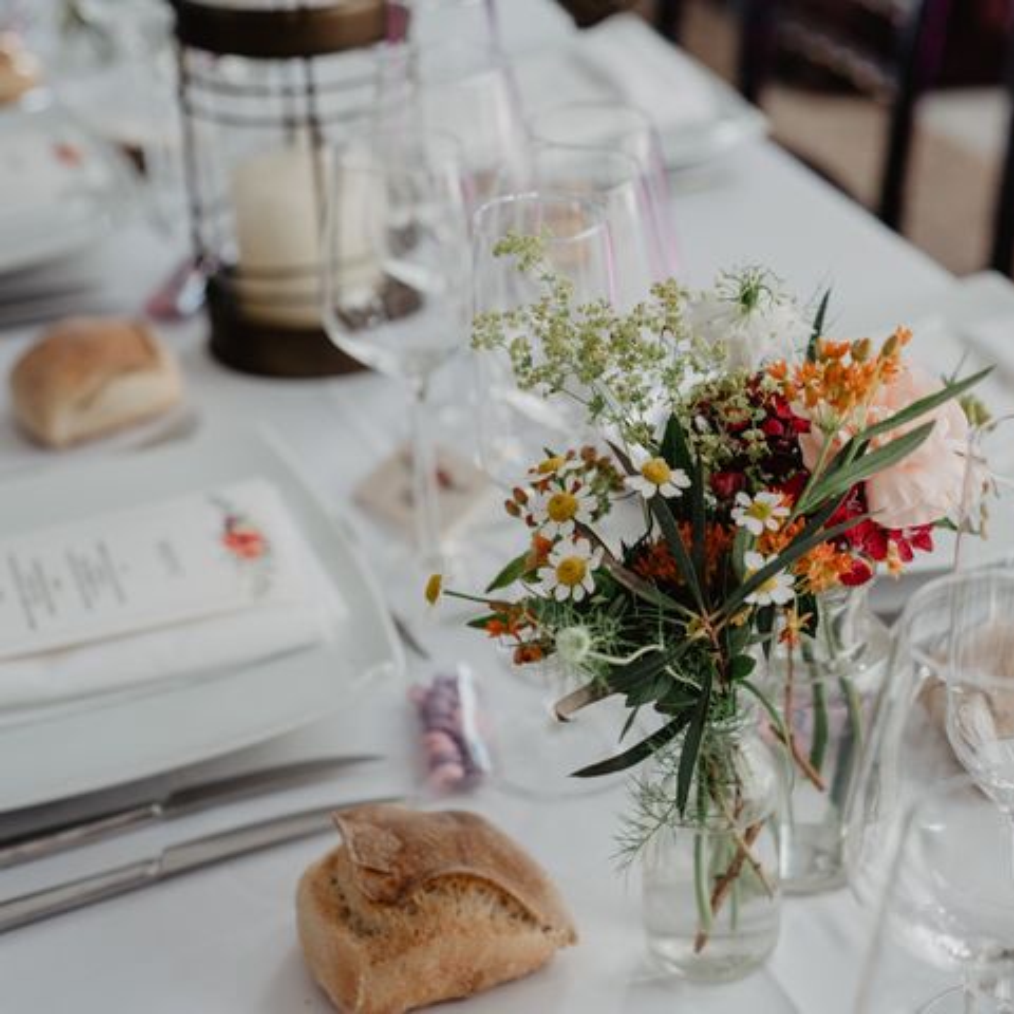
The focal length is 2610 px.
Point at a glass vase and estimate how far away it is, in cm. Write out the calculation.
Position in the image: (822, 731)
Edge pixels: (803, 892), (841, 590)
Apparent span = √((841 − 803)² + (892 − 590)²) = 304 px
Actual span ≈ 10.9 cm
Depth = focal length × actual span ÷ apparent span = 2610 × 10.9 ÷ 304 = 93.6 cm
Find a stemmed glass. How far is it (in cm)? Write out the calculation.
Position in the image: (524, 446)
Edge pixels: (533, 193), (537, 797)
Apparent span = √((537 − 533)² + (797 − 193)²) = 604 px
Actual span ≈ 23.0 cm
Depth = focal length × actual span ÷ apparent span = 2610 × 23.0 ÷ 604 = 99.4 cm
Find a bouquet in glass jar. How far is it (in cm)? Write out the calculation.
Position in the image: (708, 554)
Edge pixels: (689, 972), (727, 275)
Apparent span = √((727 − 689)² + (972 − 275)²) = 698 px
Actual span ≈ 22.5 cm
Depth = focal length × actual span ÷ apparent span = 2610 × 22.5 ÷ 698 = 84.1 cm
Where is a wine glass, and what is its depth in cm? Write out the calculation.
Position in the image: (398, 277)
Edge pixels: (385, 134), (427, 569)
Apparent span = √((427 − 385)² + (569 − 134)²) = 437 px
Actual span ≈ 18.8 cm
Depth = focal length × actual span ÷ apparent span = 2610 × 18.8 ÷ 437 = 112.3 cm
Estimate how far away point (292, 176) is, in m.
1.282
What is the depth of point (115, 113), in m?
1.577
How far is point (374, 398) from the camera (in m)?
1.288
